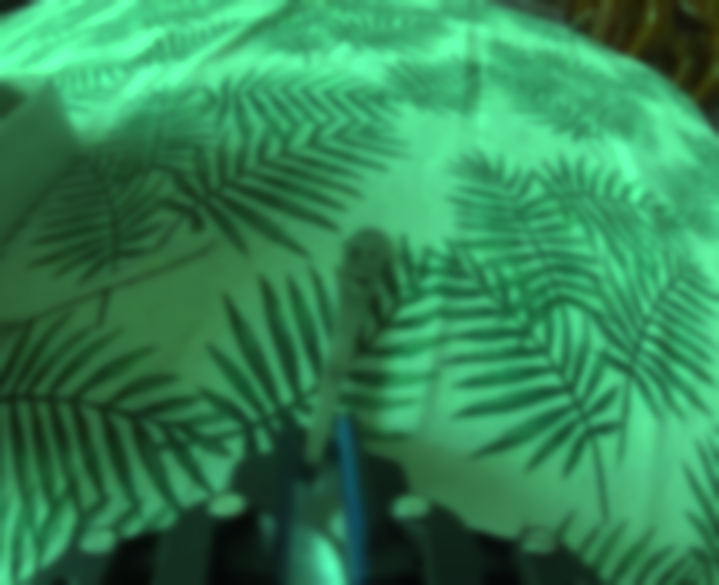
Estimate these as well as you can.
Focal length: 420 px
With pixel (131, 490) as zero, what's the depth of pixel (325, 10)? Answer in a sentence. The distance from the camera to pixel (325, 10) minus the distance to pixel (131, 490) comes out to 217 millimetres.
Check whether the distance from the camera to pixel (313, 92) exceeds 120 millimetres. yes
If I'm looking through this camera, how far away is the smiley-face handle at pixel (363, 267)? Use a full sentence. The estimated depth of the smiley-face handle at pixel (363, 267) from the camera is 159 millimetres.
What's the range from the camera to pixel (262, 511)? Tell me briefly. Pixel (262, 511) has a depth from the camera of 74 millimetres.
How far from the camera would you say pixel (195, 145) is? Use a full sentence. Judging by eye, pixel (195, 145) is 196 millimetres from the camera.
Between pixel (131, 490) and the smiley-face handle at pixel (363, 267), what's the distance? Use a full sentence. In the real scene, pixel (131, 490) and the smiley-face handle at pixel (363, 267) are separated by 115 millimetres, point to point.
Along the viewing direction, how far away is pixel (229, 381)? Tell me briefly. Measured from the camera, pixel (229, 381) is 130 millimetres away.
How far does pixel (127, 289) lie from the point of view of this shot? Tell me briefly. The camera is separated from pixel (127, 289) by 145 millimetres.
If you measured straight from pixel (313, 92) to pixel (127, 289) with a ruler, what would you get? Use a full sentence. Pixel (127, 289) lies at a distance from pixel (313, 92) of about 160 millimetres.
